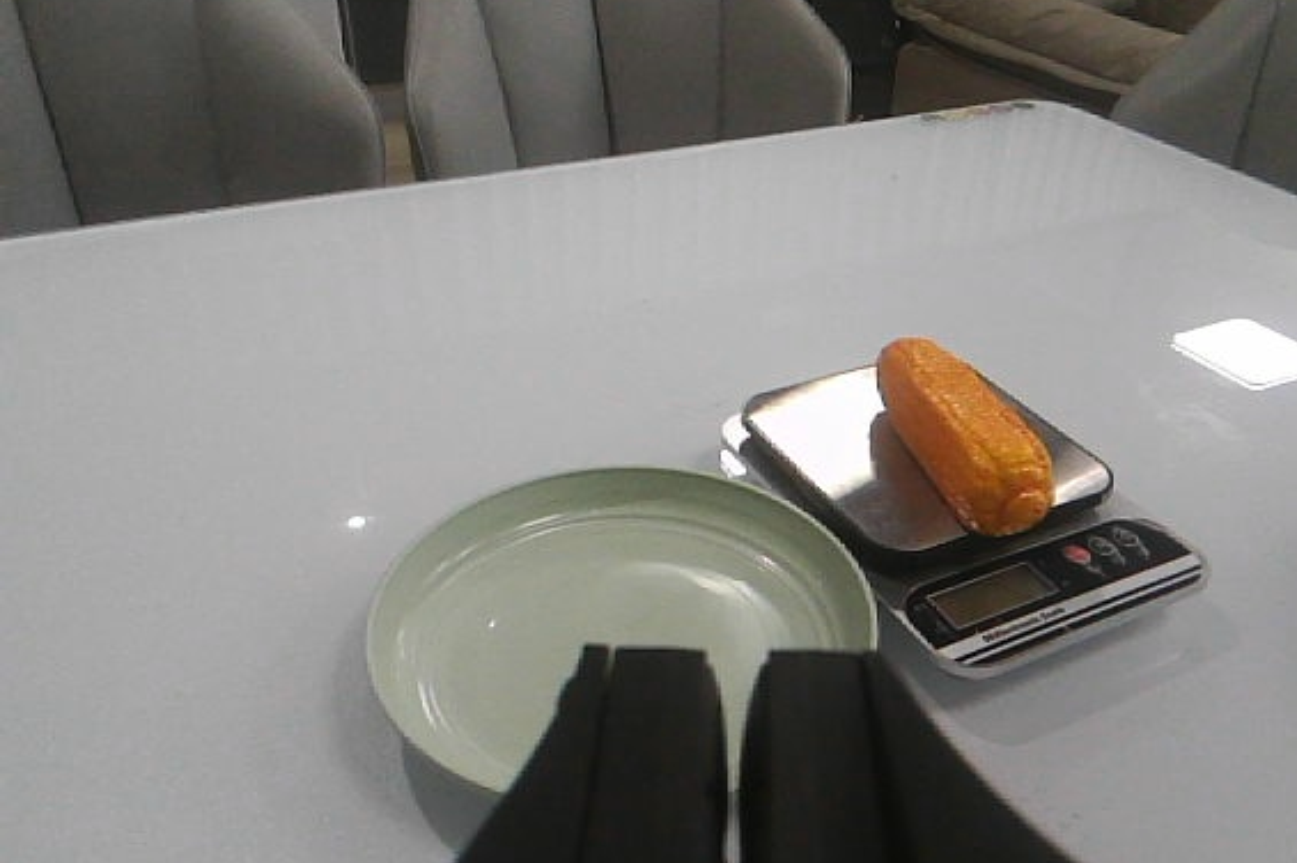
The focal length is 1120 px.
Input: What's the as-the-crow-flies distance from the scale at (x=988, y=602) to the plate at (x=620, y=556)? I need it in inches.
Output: Roughly 6.4 in.
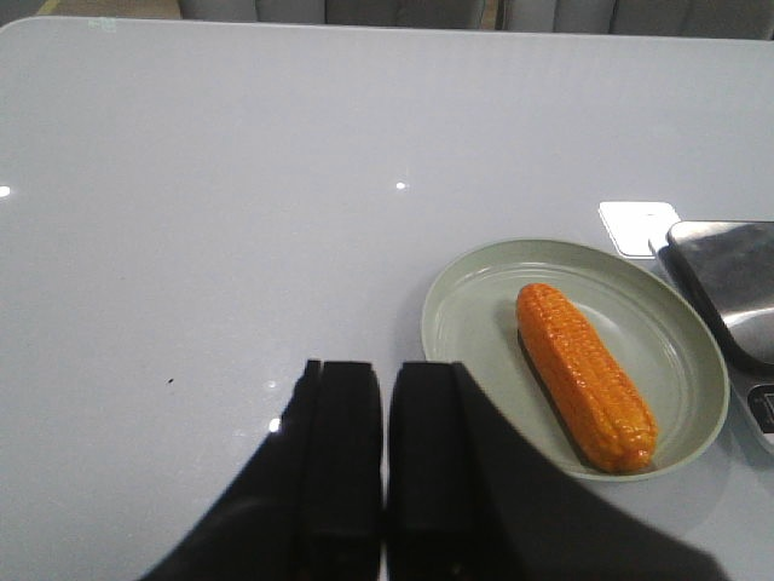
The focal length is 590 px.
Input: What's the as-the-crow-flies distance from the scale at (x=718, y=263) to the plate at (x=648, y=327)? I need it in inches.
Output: Roughly 2.9 in.
